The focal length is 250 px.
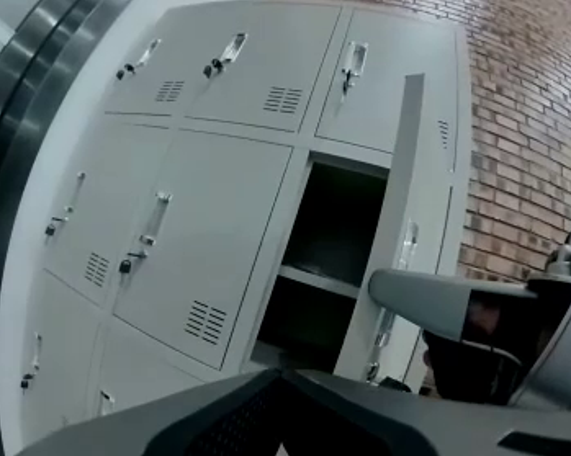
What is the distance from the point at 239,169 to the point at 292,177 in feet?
0.332

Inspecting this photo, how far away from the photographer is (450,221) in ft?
1.224

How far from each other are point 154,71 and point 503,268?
127.1 cm

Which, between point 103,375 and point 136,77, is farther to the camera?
point 136,77

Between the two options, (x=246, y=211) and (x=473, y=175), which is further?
(x=473, y=175)

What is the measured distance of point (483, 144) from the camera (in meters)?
0.815

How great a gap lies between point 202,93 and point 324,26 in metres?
0.339

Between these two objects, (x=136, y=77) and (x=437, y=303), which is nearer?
(x=437, y=303)

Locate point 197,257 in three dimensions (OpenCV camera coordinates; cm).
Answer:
(-16.0, 5.2, 42.8)

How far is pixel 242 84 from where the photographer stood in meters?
0.503

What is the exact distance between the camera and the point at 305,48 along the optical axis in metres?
0.503

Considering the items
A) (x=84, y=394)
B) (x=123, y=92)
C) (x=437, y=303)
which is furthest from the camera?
(x=123, y=92)

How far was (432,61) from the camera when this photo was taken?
45.2 centimetres

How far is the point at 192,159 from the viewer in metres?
0.477

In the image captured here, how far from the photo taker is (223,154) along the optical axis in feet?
1.534

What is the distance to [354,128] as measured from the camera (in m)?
0.438

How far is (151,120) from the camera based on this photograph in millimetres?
525

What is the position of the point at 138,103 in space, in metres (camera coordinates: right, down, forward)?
(-0.375, -0.324, 0.549)

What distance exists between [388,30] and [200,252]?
0.663 metres

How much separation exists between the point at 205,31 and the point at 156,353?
2.640 ft

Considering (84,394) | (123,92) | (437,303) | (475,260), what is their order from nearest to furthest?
(437,303) → (84,394) → (123,92) → (475,260)

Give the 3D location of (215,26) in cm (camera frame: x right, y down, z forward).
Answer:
(-19.4, -56.2, 57.4)

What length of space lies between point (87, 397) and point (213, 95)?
29.56 inches
